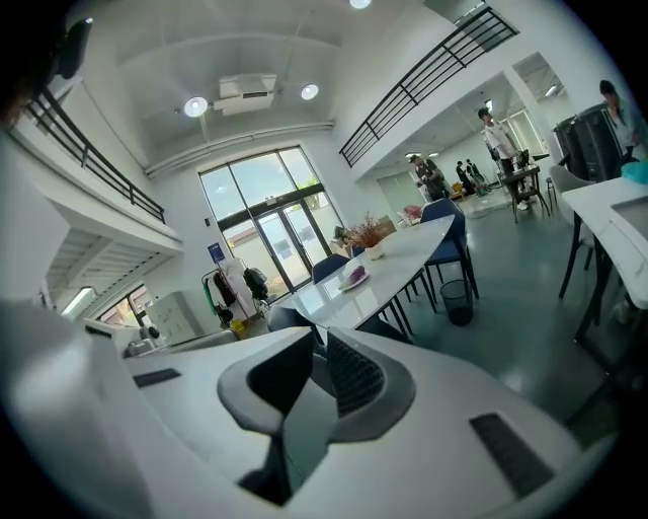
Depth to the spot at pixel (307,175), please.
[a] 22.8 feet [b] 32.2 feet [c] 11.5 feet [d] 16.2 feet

d

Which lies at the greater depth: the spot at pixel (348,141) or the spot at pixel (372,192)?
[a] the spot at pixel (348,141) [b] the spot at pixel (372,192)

b

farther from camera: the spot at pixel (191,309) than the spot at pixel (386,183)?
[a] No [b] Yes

a

